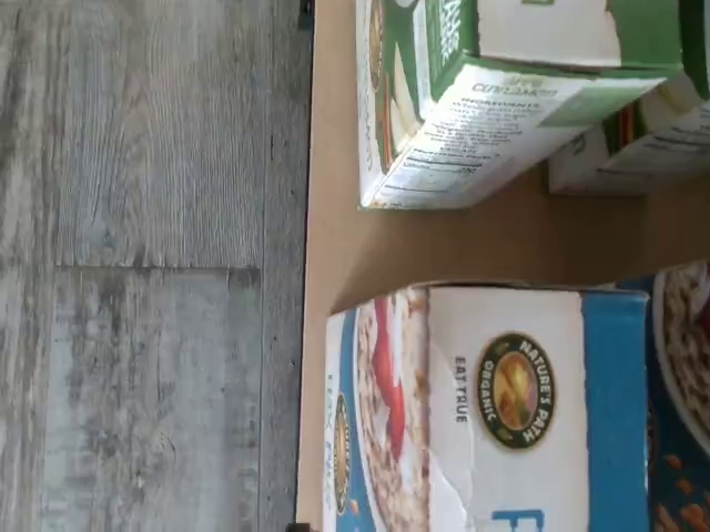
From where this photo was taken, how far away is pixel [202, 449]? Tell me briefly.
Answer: Close to 17.1 inches.
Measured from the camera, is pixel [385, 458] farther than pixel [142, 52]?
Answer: no
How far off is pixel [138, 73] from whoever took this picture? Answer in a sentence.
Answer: The depth is 18.0 inches.
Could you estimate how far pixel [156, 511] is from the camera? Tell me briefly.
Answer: Depth: 16.8 inches.
